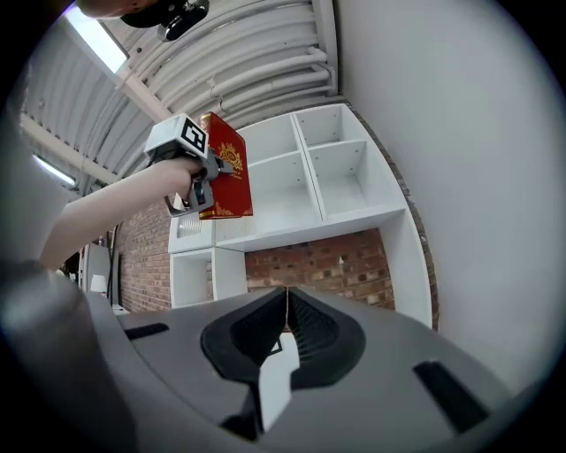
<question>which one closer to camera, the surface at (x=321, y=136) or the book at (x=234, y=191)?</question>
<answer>book at (x=234, y=191)</answer>
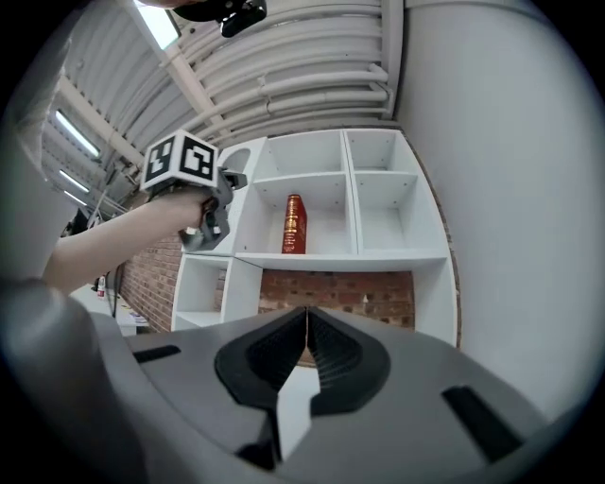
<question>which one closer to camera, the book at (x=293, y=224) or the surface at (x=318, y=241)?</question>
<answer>book at (x=293, y=224)</answer>
